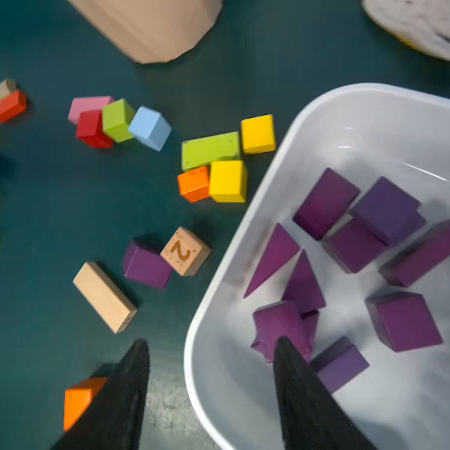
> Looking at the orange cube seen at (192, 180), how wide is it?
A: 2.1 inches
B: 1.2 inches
B
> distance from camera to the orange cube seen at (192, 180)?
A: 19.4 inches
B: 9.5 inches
B
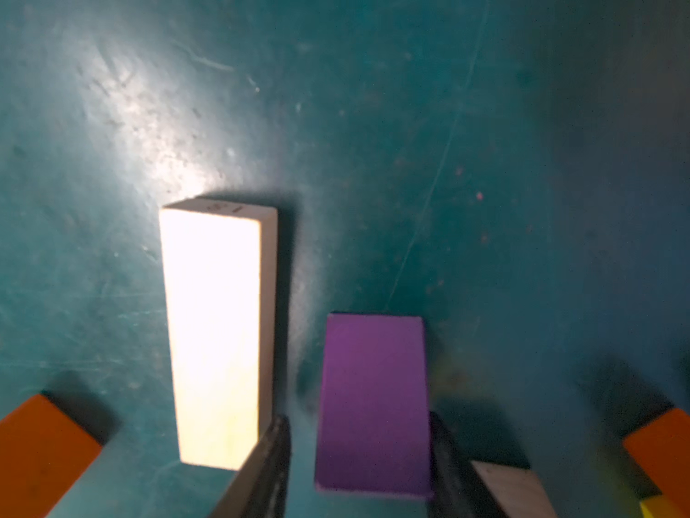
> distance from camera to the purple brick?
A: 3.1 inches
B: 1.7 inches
A
